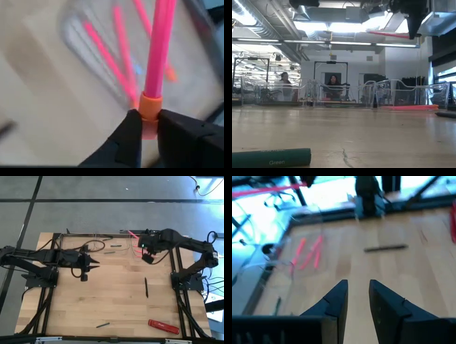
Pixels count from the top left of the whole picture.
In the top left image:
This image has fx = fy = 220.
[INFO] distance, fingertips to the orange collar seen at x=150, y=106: 14 millimeters
